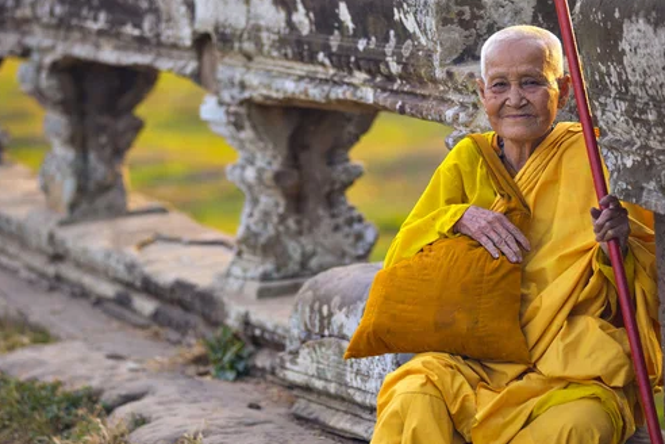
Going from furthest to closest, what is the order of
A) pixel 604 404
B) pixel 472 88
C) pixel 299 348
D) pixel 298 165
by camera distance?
pixel 298 165
pixel 299 348
pixel 472 88
pixel 604 404

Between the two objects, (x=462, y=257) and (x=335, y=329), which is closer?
(x=462, y=257)

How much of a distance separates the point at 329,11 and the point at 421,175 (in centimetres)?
1313

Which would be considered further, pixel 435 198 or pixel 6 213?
pixel 6 213

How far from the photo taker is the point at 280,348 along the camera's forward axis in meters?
9.96

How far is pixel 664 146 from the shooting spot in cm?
565

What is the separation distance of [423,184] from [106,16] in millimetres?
9945

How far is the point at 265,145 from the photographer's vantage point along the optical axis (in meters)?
10.4

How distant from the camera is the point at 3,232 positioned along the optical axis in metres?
14.4

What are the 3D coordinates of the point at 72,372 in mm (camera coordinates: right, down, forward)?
(-1117, 647, 9999)

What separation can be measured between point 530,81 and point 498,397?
91cm

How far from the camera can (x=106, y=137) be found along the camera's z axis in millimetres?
13488

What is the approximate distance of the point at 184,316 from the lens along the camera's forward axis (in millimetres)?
11313

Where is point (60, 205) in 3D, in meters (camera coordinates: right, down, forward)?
(-1.60, -0.10, 13.71)

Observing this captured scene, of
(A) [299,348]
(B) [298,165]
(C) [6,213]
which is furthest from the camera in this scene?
(C) [6,213]

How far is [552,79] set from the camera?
21.5 ft

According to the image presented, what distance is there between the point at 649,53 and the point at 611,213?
79 centimetres

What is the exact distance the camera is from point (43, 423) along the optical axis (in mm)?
9373

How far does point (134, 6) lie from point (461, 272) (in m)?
4.79

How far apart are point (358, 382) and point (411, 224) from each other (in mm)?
1470

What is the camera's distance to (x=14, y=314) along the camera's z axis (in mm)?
12819

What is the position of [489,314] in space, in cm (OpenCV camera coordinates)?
(44, 26, 648)

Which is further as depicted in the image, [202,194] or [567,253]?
[202,194]
